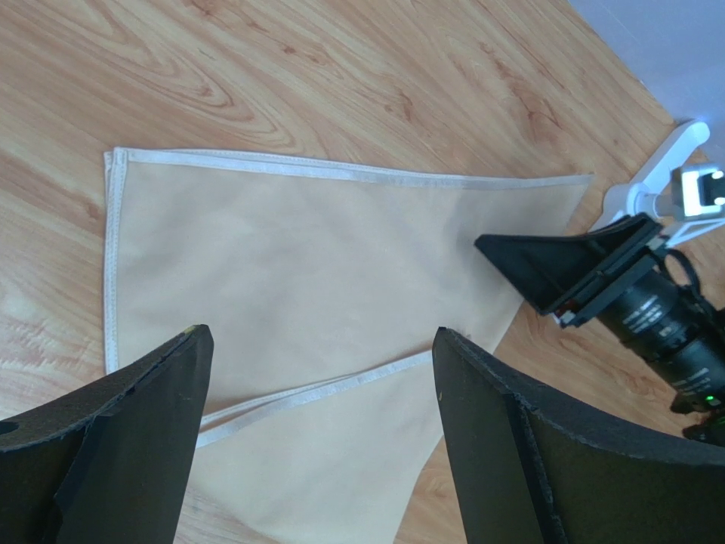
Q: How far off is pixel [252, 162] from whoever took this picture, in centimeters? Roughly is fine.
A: 35 centimeters
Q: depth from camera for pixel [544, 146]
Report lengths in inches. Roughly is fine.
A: 21 inches
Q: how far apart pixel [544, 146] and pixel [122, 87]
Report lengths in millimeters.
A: 408 millimeters
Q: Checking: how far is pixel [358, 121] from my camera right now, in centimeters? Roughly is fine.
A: 40 centimeters
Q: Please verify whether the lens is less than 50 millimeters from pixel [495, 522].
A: No
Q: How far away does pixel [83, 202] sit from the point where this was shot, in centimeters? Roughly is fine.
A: 29 centimeters
